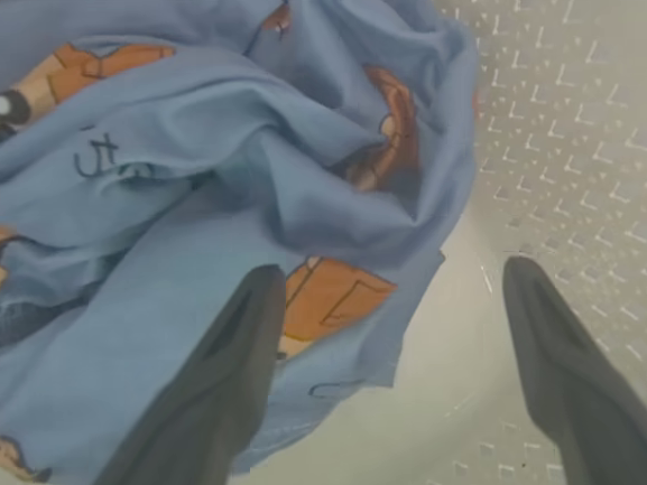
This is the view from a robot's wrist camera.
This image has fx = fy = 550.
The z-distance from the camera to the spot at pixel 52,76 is 0.14 m.
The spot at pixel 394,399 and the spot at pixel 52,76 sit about 0.17 m from each other.
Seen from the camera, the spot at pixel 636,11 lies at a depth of 0.12 m.
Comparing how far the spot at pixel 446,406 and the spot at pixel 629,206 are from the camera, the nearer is the spot at pixel 629,206.
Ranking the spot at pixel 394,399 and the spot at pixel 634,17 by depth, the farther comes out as the spot at pixel 394,399.
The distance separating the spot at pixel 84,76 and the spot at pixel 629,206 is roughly 0.15 m.
